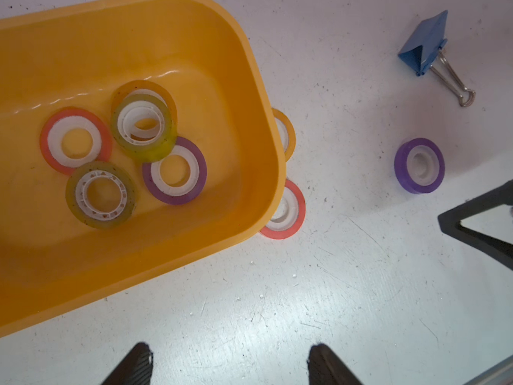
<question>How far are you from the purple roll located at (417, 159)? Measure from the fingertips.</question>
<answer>0.279m</answer>
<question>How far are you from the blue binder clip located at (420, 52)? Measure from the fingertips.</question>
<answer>0.335m</answer>
